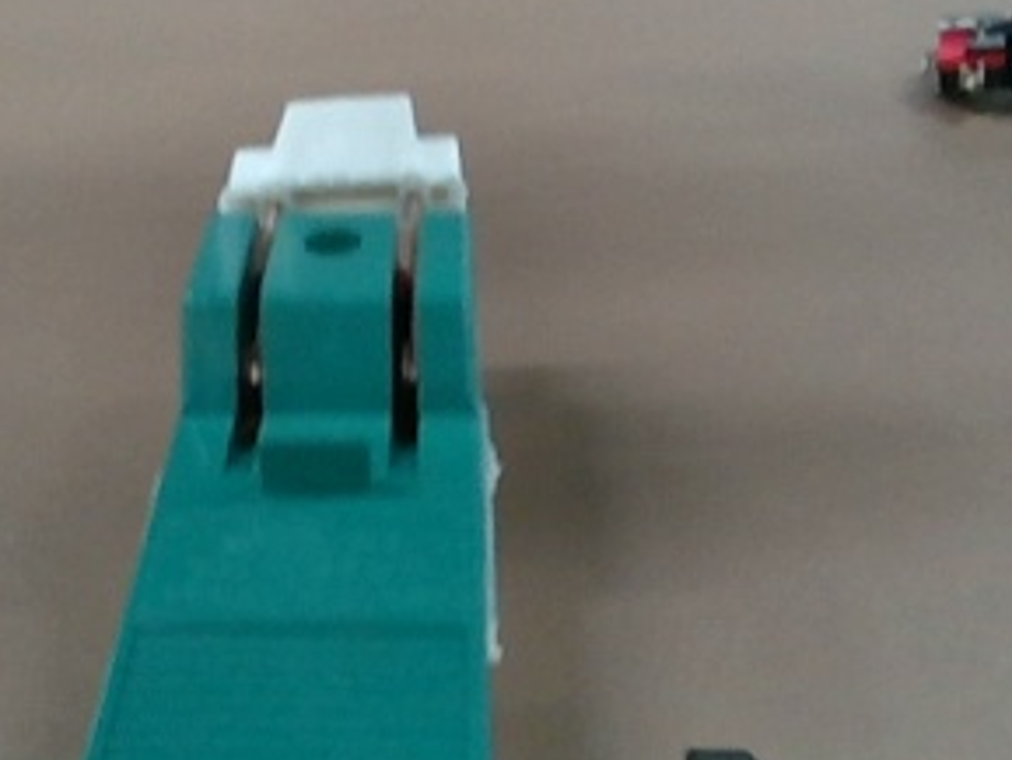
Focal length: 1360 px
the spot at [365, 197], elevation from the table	5 cm
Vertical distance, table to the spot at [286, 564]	3 cm
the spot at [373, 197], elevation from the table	5 cm
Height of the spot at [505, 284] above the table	0 cm
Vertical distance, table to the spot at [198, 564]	3 cm
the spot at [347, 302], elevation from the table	5 cm
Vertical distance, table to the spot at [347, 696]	3 cm
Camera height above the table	14 cm
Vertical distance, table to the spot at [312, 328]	4 cm
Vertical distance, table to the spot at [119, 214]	0 cm
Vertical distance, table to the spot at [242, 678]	3 cm
